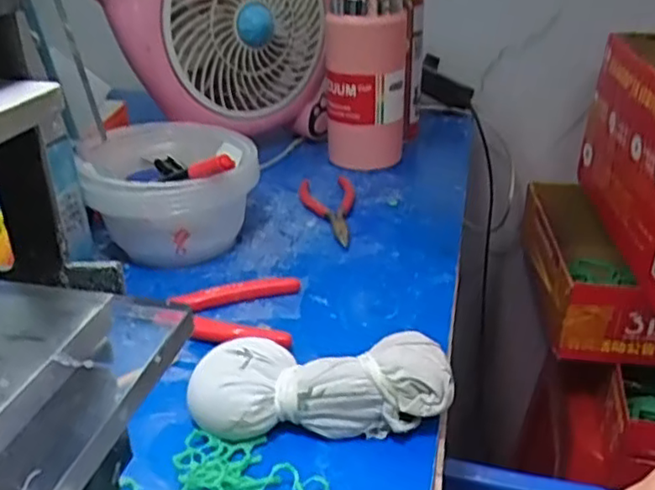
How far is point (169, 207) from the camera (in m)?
0.47
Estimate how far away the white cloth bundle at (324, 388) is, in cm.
35.1
